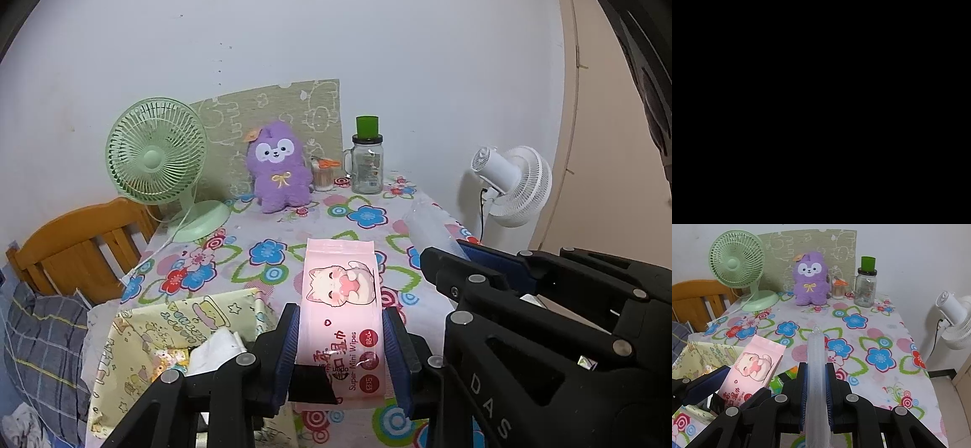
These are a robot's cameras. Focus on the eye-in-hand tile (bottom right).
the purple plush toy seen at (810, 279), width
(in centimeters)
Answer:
roughly 12.5 centimeters
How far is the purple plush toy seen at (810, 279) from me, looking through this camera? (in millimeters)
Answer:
About 566 millimeters from the camera.
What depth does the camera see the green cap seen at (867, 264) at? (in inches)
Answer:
Close to 19.4 inches.
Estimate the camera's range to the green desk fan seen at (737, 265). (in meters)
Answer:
Roughly 0.437 meters.
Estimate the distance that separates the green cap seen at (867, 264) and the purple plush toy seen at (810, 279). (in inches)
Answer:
~8.5 inches
